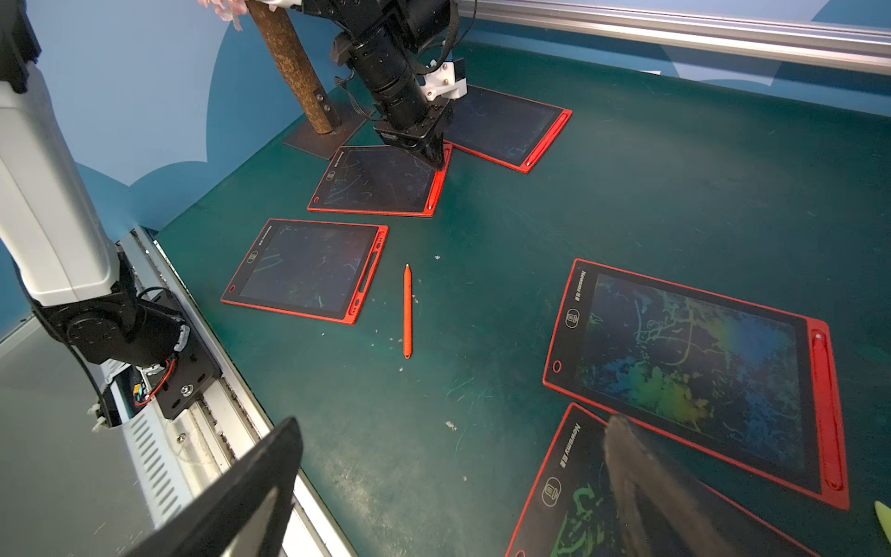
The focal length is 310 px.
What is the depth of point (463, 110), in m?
0.573
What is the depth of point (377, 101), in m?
0.374
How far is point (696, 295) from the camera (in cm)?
33.0
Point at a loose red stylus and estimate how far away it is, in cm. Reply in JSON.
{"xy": [408, 311], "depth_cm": 38.5}
